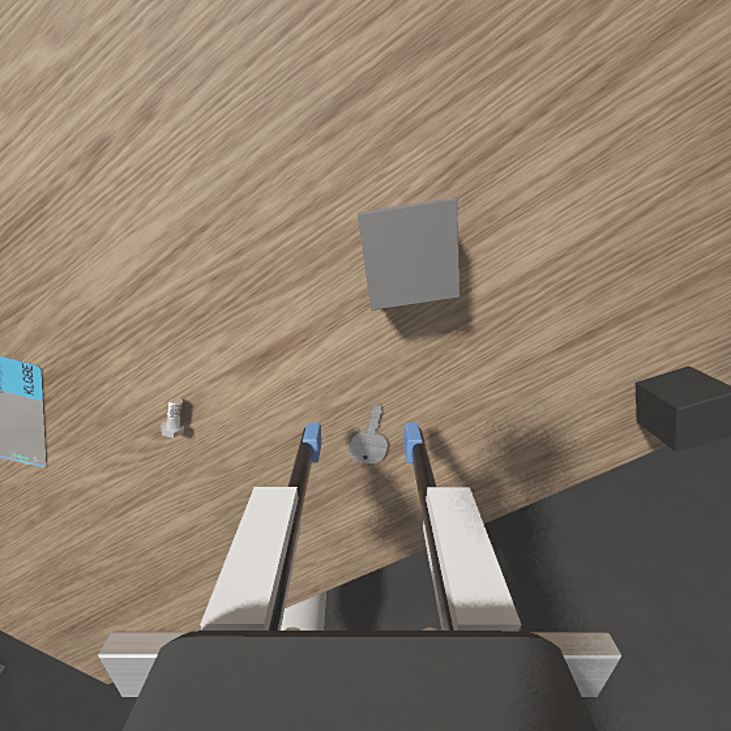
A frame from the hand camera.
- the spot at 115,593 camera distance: 31.1 cm
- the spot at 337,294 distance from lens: 19.9 cm
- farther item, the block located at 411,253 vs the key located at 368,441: the key
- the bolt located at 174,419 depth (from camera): 22.1 cm
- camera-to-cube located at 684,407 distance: 19.8 cm
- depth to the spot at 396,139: 16.7 cm
